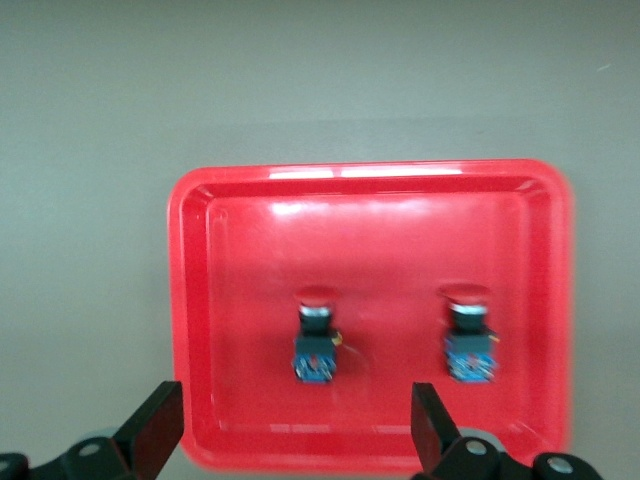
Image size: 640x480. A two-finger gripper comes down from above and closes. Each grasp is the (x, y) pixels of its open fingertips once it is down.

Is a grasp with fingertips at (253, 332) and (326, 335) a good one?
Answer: No

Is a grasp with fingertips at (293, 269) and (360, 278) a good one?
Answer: No

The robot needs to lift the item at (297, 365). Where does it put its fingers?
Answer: [[286, 329], [352, 338]]

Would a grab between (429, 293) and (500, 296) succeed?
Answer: Yes

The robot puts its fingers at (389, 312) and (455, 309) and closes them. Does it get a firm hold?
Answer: No

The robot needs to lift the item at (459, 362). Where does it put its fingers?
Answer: [[432, 329], [499, 328]]

